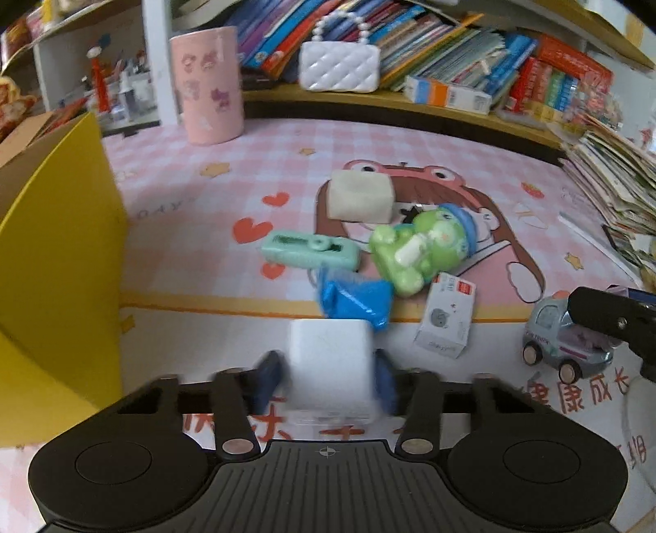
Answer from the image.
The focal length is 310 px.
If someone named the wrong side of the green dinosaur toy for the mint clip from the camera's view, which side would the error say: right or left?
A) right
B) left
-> A)
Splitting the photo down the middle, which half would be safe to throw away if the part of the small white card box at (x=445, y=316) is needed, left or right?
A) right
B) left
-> B)
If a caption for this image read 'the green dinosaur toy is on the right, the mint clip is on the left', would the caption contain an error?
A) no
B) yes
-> A)
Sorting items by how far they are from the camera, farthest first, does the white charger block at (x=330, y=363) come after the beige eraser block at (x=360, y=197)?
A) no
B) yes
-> B)
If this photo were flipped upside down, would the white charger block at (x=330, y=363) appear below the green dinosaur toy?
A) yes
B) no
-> B)
